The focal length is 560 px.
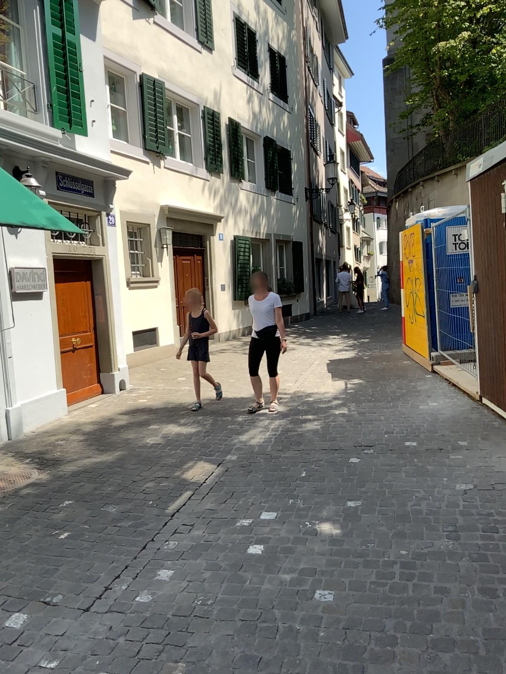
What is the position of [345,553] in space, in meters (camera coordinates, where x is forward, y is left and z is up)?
(3.09, -0.50, -1.20)

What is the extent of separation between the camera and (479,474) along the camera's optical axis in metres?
4.01

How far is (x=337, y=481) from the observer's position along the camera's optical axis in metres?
4.14

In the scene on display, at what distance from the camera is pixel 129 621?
2.63 metres

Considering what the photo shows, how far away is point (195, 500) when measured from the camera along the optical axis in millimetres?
4008

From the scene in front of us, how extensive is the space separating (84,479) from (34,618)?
6.14ft

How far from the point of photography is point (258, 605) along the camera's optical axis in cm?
267

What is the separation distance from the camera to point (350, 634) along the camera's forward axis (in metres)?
2.41

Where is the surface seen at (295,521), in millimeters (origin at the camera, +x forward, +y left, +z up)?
(3549, -259, -1176)

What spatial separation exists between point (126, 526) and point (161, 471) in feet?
3.29

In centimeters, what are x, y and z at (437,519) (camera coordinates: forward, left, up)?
(338, -110, -111)

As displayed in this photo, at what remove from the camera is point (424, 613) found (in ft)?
8.20

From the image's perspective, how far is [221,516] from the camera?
372 centimetres

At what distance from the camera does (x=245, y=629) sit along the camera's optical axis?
2.50 m
